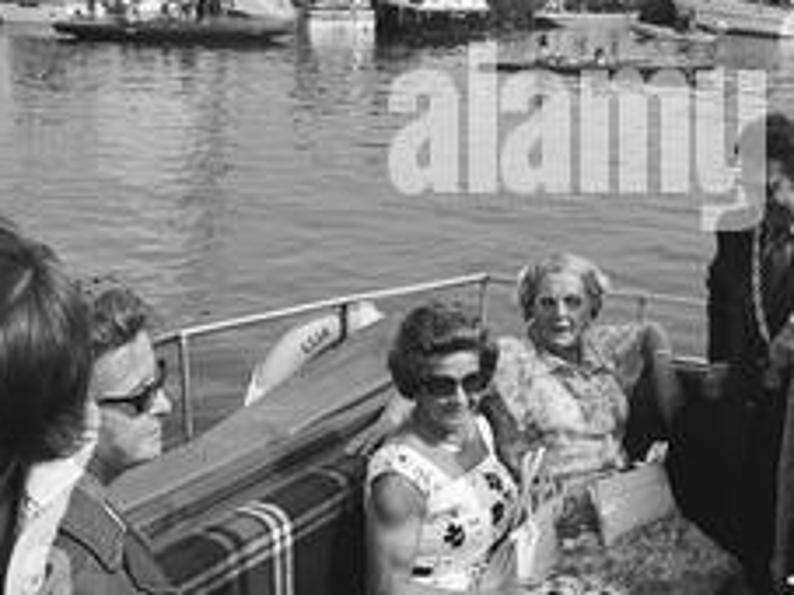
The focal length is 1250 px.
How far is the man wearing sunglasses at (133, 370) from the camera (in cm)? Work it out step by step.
Edges: (111, 281), (113, 481)
Physical span: about 39.1 cm
Span in pixels = sqrt((113 - 111)^2 + (481 - 281)^2) = 200 px
Depth = focal length * physical span / span in pixels = 1250 * 39.1 / 200 = 244.4 cm
